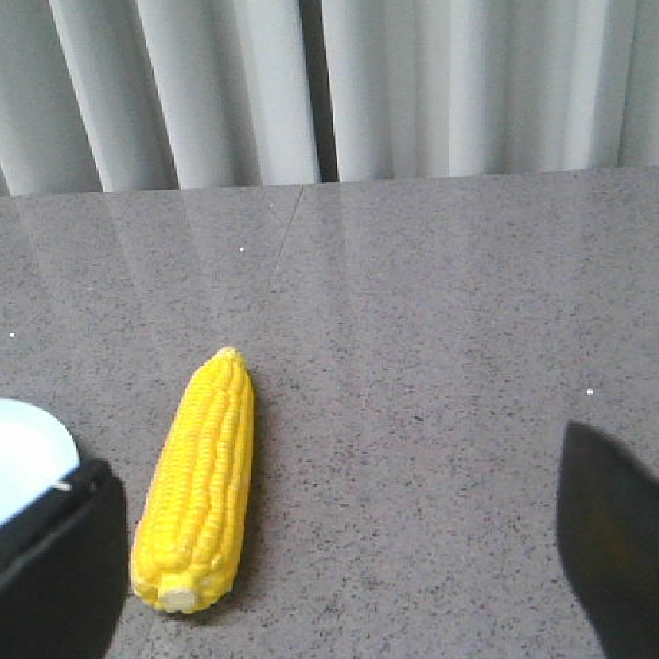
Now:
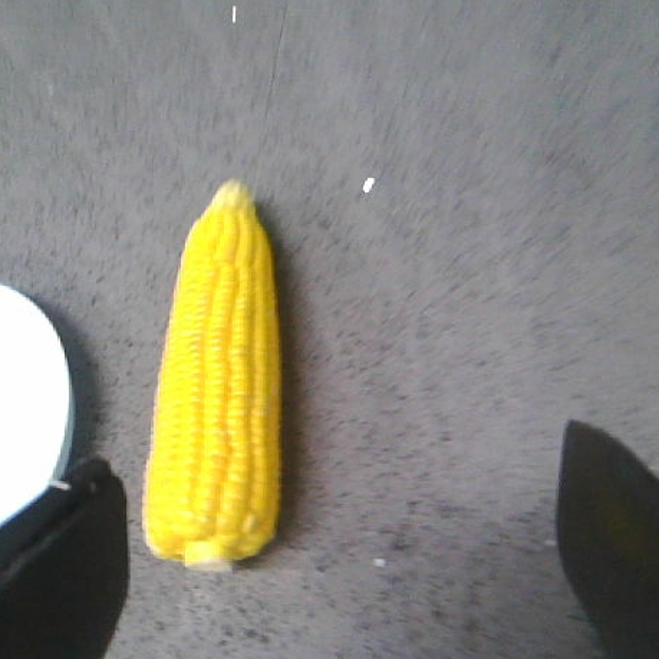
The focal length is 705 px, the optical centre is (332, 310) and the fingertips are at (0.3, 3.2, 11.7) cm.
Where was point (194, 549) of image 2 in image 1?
[169, 580]
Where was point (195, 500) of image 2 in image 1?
[179, 535]
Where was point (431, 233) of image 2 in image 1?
[376, 396]
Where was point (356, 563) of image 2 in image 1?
[294, 622]
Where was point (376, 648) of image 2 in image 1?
out of view
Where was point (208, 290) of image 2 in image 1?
[206, 404]
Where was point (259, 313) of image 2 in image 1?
[241, 426]
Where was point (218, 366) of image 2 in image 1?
[207, 451]
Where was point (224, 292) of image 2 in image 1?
[218, 406]
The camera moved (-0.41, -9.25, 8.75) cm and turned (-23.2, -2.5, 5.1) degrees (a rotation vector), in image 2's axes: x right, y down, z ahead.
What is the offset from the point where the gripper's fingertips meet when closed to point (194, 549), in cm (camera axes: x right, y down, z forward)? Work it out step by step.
Same point in image 1: (169, 580)
Lens distortion: small
Corrected for the turn = (169, 580) rotated by (23.2, 2.5, -5.1) degrees = (222, 293)
Parallax in y = 293 - 549 = -256 px
Pixels from centre = 293 - 310 = -17 px
Depth = (focal length * move down - pixels from centre * move ahead) / parallax = (705 * (-9.25) - (-17) * 8.75) / (-256) = (-6521.25 - (-148.75)) / (-256) = -6372.5 / (-256) = 24.9 cm
Right of the camera = (x - centre x) * depth / focal length = (194 - 332) * 24.9 / 705 = -4.9 cm
Down from the camera = (y - centre y) * depth / focal length = (549 - 310) * 24.9 / 705 = 8.4 cm
Offset = (right, down, depth) - fingertips = (-4.9, 8.4, 24.9) - (0.3, 3.2, 11.7) = (-5.2, 5.2, 13.2) cm
Between the fingers? no
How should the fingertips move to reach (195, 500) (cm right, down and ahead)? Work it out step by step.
Same point in image 1: (179, 535)
Lens distortion: small
Corrected for the turn = (179, 535) rotated by (23.2, 2.5, -5.1) degrees = (225, 252)
Parallax in y = 252 - 500 = -248 px
Pixels from centre = 252 - 310 = -58 px
Depth = (focal length * move down - pixels from centre * move ahead) / parallax = (705 * (-9.25) - (-58) * 8.75) / (-248) = (-6521.25 - (-507.5)) / (-248) = -6013.75 / (-248) = 24.2 cm
Right of the camera = (x - centre x) * depth / focal length = (195 - 332) * 24.2 / 705 = -4.7 cm
Down from the camera = (y - centre y) * depth / focal length = (500 - 310) * 24.2 / 705 = 6.5 cm
Offset = (right, down, depth) - fingertips = (-4.7, 6.5, 24.2) - (0.3, 3.2, 11.7) = (-5.0, 3.3, 12.5) cm
Between the fingers? no
